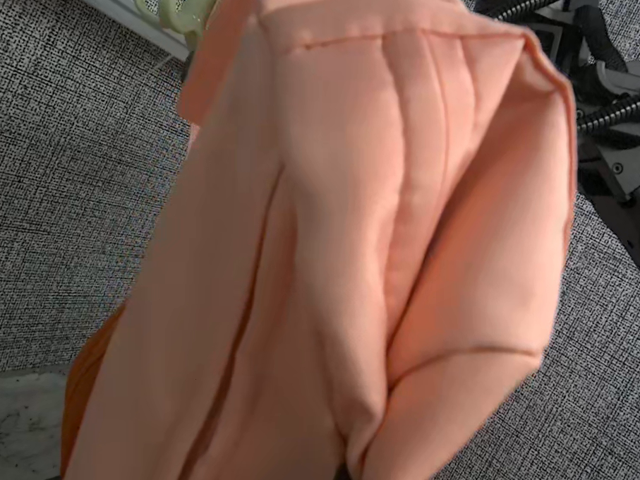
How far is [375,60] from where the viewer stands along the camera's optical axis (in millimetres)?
79

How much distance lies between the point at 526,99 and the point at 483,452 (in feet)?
2.354

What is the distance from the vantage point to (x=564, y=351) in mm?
652

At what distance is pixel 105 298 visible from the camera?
75.2 cm

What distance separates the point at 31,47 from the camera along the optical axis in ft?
1.721

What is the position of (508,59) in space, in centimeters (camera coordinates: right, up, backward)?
(3.3, 3.0, -7.9)

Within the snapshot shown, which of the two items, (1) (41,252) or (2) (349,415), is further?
(1) (41,252)

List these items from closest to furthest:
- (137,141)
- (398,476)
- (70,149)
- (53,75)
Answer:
1. (398,476)
2. (53,75)
3. (70,149)
4. (137,141)

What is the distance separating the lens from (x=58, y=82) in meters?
0.562

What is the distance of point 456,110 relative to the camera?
0.260ft

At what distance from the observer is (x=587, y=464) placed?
2.057 ft

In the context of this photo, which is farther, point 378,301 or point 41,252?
point 41,252

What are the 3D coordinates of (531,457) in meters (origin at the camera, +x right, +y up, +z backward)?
(0.304, -0.288, -0.661)

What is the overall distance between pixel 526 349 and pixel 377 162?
0.037m

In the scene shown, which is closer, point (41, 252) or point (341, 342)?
point (341, 342)

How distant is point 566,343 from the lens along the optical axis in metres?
0.652

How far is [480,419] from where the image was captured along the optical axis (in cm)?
7.4

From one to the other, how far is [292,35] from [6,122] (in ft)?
1.894

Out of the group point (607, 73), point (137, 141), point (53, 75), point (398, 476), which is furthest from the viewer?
point (137, 141)

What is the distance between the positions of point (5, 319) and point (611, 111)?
70.3 cm

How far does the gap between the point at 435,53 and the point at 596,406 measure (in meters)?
0.701

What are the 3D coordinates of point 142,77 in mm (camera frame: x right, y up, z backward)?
(-229, 200, -634)

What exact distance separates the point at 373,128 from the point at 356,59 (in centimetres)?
1.2
